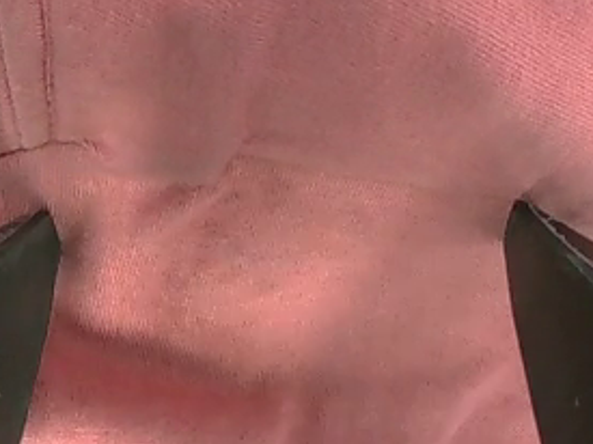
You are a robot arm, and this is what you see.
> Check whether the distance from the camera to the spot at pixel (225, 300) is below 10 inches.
Yes.
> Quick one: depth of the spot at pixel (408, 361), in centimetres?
The estimated depth of the spot at pixel (408, 361) from the camera is 17.3 centimetres.
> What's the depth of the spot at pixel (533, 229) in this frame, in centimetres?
In this image, the depth of the spot at pixel (533, 229) is roughly 13.4 centimetres.
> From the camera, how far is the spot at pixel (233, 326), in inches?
From the viewpoint of this photo, the spot at pixel (233, 326) is 6.4 inches away.
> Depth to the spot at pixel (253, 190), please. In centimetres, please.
Measured from the camera, the spot at pixel (253, 190) is 14.3 centimetres away.
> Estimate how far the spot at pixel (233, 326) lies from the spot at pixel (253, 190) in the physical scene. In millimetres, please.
As the crow flies, the spot at pixel (253, 190) to the spot at pixel (233, 326) is 32 millimetres.
